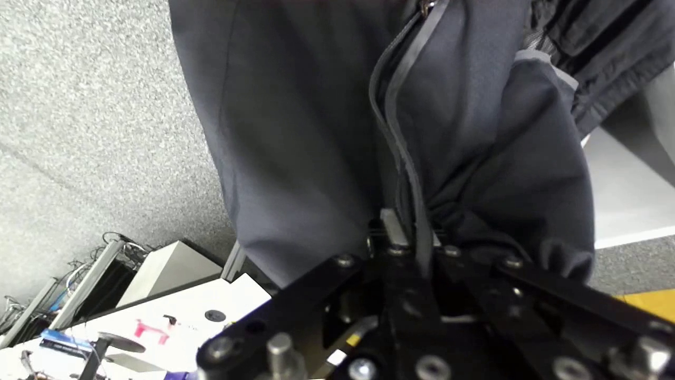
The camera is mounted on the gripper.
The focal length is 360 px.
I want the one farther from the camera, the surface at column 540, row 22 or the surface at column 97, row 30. the surface at column 97, row 30
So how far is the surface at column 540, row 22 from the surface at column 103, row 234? ~2.83 metres
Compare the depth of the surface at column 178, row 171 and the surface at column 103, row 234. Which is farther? the surface at column 103, row 234
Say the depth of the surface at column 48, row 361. ~1.85 metres
